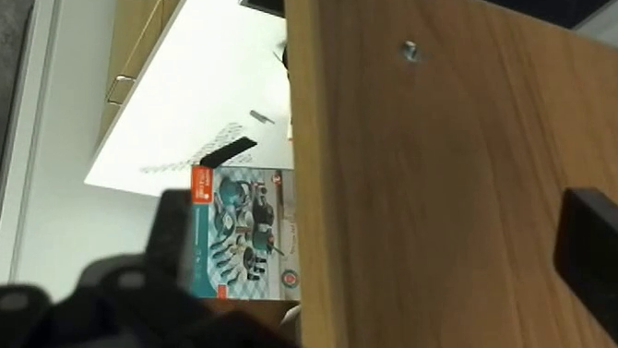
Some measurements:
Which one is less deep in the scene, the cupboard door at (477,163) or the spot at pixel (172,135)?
The cupboard door at (477,163) is closer to the camera.
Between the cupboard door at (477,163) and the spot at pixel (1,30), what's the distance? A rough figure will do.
I get 2.56 m.
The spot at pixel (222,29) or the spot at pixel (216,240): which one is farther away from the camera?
That's the spot at pixel (216,240).
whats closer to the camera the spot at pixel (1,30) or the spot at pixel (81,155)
The spot at pixel (81,155) is closer to the camera.
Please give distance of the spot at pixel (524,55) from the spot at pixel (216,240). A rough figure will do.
~1.12 m
